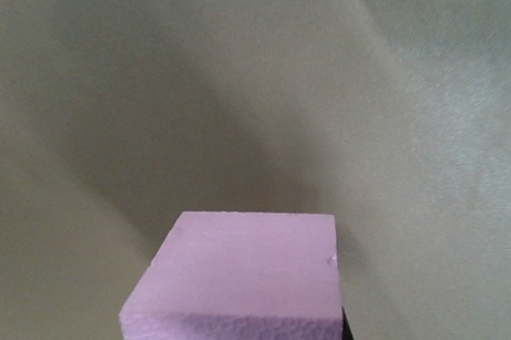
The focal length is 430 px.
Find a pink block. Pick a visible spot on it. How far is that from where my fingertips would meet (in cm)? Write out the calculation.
Where the fingertips would meet: pixel (248, 324), depth ≈ 16.4 cm
Pink block: pixel (233, 313), depth ≈ 11.2 cm
Ahead = object depth − fingertip depth = 11.2 − 16.4 = -5.2 cm
Right of the fingertips ≈ 0.0 cm
Down from the fingertips ≈ -2.2 cm
Distance = √(ahead² + right² + down²) = √((-5.2)² + 0.0² + (-2.2)²) = 5.6 cm
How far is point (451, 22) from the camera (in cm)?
16.7
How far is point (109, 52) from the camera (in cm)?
19.0
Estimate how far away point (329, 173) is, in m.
0.19
